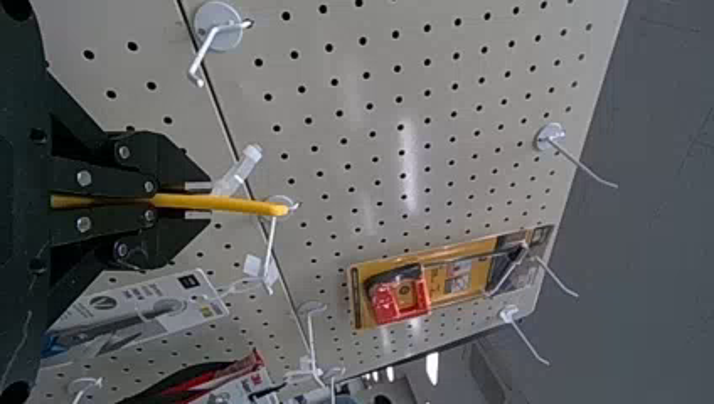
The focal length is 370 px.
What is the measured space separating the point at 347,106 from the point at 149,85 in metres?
0.160

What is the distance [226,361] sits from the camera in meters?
0.490

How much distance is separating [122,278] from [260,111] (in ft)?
0.740

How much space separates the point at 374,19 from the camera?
294 mm

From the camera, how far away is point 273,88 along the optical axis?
0.303m

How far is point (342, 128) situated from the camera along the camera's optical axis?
342 mm

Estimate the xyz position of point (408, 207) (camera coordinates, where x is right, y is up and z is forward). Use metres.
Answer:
(0.059, -0.008, 0.424)

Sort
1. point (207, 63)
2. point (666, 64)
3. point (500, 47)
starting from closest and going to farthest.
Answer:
1. point (207, 63)
2. point (500, 47)
3. point (666, 64)

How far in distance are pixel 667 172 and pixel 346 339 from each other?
0.804 metres

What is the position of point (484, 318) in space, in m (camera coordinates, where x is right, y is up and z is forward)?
(0.216, -0.202, 0.619)

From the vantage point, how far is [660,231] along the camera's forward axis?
33.65 inches

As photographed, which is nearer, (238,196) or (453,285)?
(238,196)

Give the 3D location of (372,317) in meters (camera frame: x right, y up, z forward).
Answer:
(0.020, -0.152, 0.475)

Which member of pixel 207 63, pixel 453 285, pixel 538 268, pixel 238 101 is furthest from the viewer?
pixel 538 268

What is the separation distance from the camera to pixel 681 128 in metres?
0.761

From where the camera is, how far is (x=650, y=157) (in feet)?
2.734

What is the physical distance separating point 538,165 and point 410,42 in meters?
0.241

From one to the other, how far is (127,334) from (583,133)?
52.5cm

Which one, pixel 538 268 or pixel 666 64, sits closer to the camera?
pixel 538 268

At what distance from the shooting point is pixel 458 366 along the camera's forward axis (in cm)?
187.2

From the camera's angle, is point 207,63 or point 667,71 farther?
point 667,71

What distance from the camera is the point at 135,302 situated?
27.6cm

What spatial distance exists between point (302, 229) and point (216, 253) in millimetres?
93
